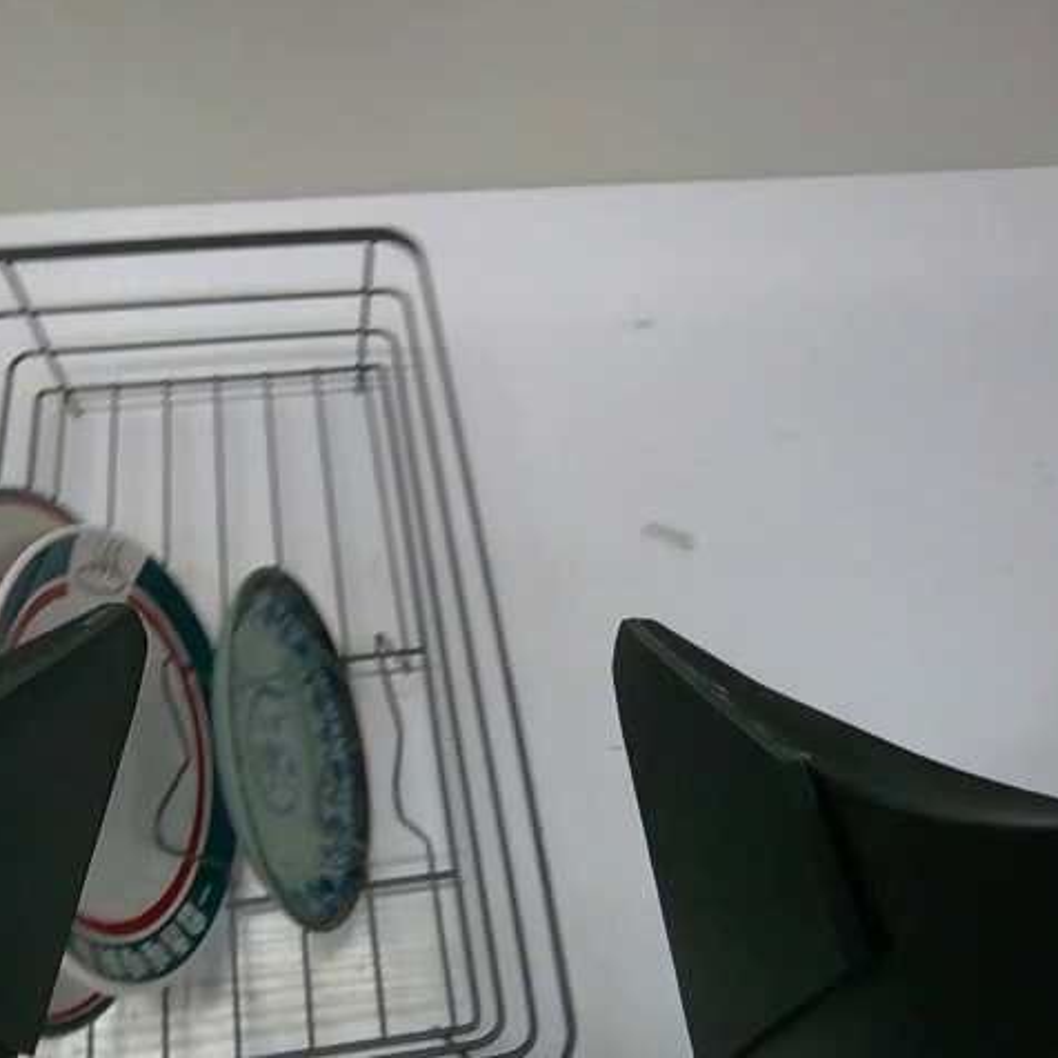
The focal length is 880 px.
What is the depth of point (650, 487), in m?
0.531
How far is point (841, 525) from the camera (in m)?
0.523
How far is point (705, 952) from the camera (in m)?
0.104
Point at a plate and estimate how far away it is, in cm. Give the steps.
Location: (283, 703)
Edge pixels: (254, 575), (325, 930)
Size in the image = √((325 - 254)² + (930 - 575)²) = 362 px
Physical size ≈ 14.4 cm
Depth = focal length × physical size / size in the image = 880 × 14.4 / 362 = 35.0 cm
